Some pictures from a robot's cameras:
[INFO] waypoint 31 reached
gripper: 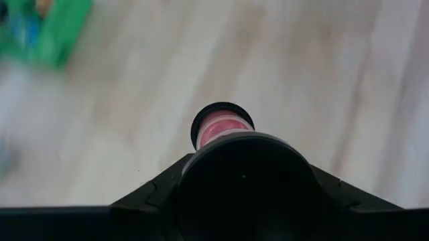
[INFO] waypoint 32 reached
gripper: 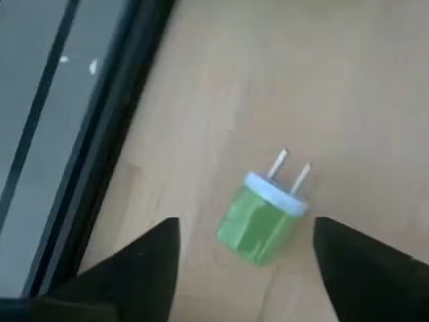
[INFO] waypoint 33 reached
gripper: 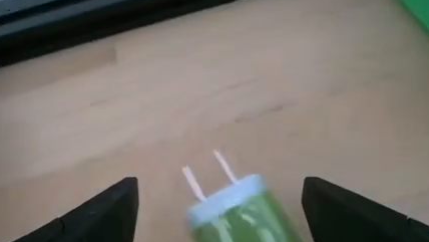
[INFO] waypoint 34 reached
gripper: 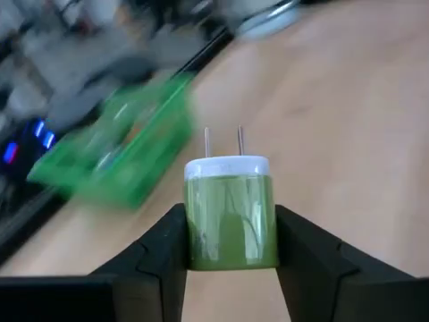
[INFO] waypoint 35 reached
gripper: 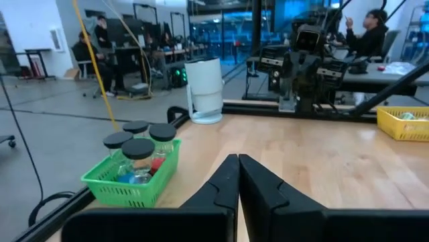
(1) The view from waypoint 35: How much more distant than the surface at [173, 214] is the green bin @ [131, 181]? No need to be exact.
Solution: The green bin @ [131, 181] sits deeper in the scene than the surface at [173, 214], by 30 cm.
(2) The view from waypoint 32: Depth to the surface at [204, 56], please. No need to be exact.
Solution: Seen from the camera, the surface at [204, 56] lies at a depth of 19 cm.
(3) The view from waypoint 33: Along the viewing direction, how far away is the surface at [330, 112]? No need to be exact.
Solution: The surface at [330, 112] has a depth from the camera of 14 cm.
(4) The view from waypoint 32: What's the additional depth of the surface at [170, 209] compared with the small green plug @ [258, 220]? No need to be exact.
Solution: The distance from the camera to the surface at [170, 209] minus the distance to the small green plug @ [258, 220] comes out to 5 cm.
